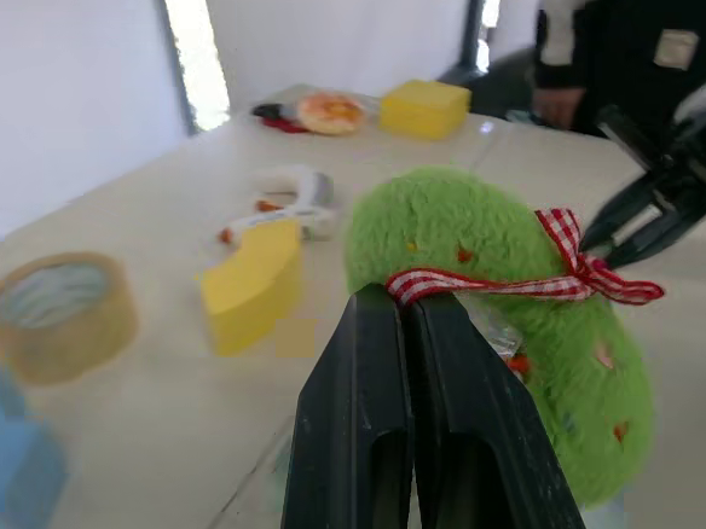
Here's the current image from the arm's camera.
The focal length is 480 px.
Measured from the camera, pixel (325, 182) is 53.0 centimeters away.
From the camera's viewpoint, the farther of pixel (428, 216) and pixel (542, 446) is pixel (428, 216).
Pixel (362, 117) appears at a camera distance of 71.2 centimeters.
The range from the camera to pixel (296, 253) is 40.1 centimeters.
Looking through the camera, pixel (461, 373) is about 6.7 centimeters away.
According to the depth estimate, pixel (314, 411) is 6.3 centimeters from the camera.
